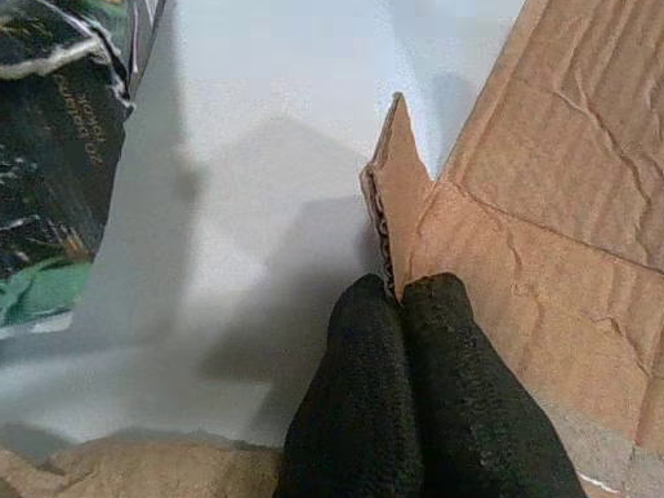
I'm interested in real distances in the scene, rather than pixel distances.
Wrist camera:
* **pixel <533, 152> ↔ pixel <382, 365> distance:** 9 centimeters.
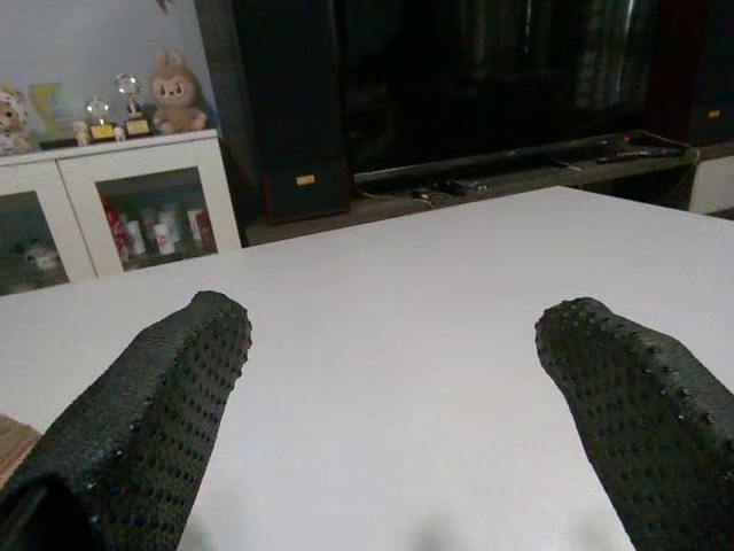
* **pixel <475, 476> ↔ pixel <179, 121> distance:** 125 centimeters.
